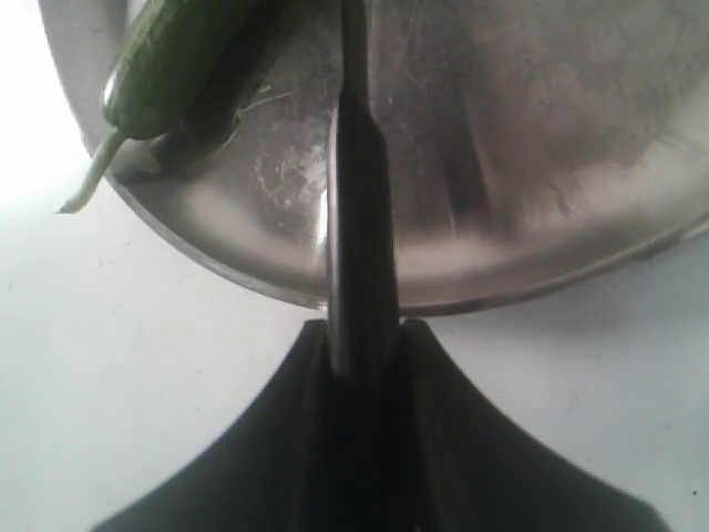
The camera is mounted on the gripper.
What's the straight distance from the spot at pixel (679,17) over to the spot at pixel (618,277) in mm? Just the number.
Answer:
61
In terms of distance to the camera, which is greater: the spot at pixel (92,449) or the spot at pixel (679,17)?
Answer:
spot at pixel (92,449)
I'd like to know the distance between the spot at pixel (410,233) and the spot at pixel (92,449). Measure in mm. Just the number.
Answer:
148
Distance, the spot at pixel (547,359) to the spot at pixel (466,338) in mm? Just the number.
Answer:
21
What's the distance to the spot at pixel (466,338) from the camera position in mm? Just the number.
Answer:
148
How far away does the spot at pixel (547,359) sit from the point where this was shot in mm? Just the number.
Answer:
139
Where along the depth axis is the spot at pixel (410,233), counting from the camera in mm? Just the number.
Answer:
148
